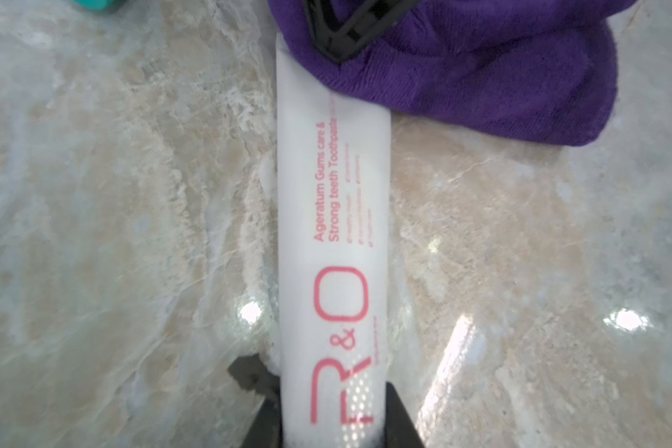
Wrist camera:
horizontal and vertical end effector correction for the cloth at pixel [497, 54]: Right by 6.5 cm, then up by 8.5 cm.
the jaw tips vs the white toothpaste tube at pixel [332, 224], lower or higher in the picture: Lower.
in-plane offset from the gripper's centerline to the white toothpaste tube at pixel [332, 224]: Left by 0.1 cm, then up by 4.4 cm.
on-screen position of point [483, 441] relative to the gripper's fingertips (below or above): Below.
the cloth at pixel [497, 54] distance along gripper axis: 7.6 cm.
